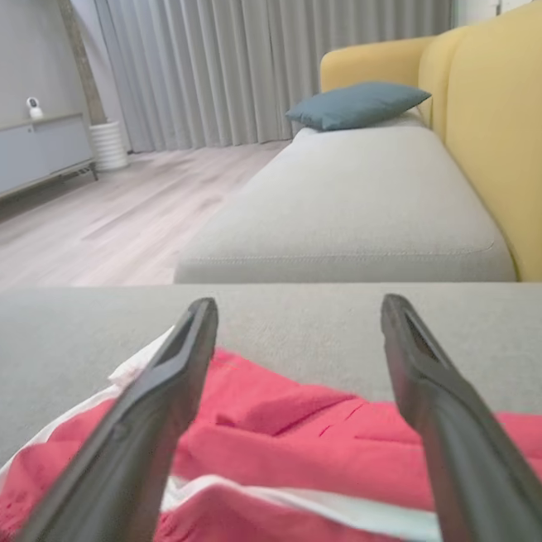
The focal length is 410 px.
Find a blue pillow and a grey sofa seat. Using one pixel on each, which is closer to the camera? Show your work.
Blue pillow: pixel (347, 108), depth ≈ 159.3 cm
Grey sofa seat: pixel (362, 209), depth ≈ 70.5 cm
Comparison: 70.5 < 159.3
Answer: grey sofa seat
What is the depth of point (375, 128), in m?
1.491
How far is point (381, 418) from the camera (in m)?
0.236
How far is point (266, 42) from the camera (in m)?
3.352
